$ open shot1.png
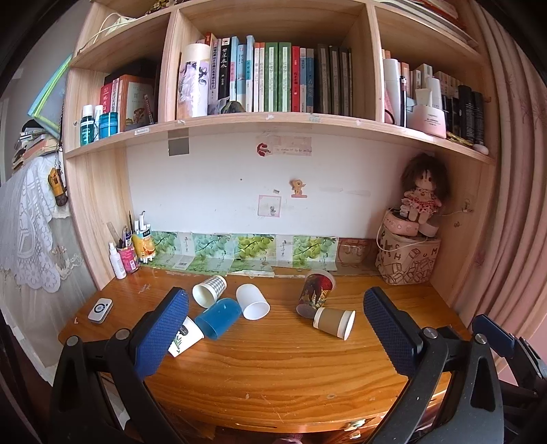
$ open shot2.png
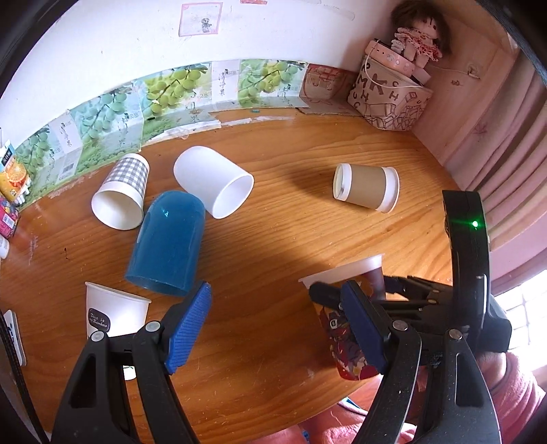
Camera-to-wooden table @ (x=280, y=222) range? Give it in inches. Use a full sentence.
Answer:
Judging by eye, the wooden table @ (x=280, y=222) is 10.4 in from the camera.
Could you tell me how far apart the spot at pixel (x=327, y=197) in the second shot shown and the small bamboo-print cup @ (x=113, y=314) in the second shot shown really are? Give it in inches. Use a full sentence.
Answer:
The distance separating the spot at pixel (x=327, y=197) in the second shot shown and the small bamboo-print cup @ (x=113, y=314) in the second shot shown is roughly 11.7 in.
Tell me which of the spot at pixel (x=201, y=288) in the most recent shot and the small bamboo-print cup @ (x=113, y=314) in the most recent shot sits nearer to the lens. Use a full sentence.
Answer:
Checking the spot at pixel (x=201, y=288) in the most recent shot against the small bamboo-print cup @ (x=113, y=314) in the most recent shot, the one with less depth is the spot at pixel (x=201, y=288) in the most recent shot.
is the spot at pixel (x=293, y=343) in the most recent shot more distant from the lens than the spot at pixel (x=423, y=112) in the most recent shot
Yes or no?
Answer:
No
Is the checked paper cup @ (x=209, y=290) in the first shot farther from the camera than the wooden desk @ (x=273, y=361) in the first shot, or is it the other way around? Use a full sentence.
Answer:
Between the checked paper cup @ (x=209, y=290) in the first shot and the wooden desk @ (x=273, y=361) in the first shot, the object deeper in the scene is the checked paper cup.
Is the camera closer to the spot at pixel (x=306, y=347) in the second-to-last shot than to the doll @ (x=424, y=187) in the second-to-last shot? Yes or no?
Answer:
Yes
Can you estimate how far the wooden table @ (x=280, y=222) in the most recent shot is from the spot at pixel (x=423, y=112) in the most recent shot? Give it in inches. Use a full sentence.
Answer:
From the spot at pixel (x=423, y=112) in the most recent shot to the wooden table @ (x=280, y=222) in the most recent shot it is 22.4 in.
